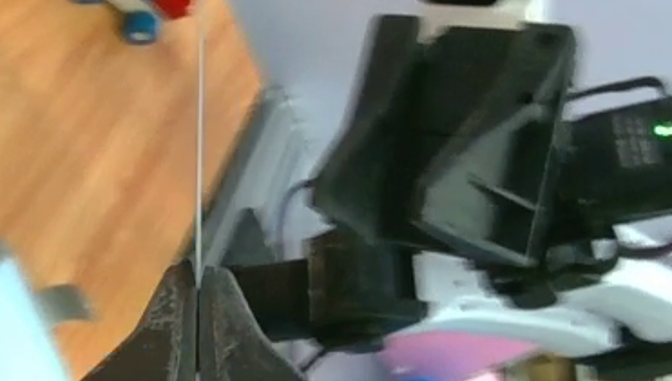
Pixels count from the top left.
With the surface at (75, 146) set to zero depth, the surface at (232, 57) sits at 26.8 cm.
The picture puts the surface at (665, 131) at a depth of 40.0 cm.
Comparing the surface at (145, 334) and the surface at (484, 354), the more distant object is the surface at (484, 354).
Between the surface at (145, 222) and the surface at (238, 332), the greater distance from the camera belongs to the surface at (145, 222).
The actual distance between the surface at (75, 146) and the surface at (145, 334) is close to 39.6 cm.
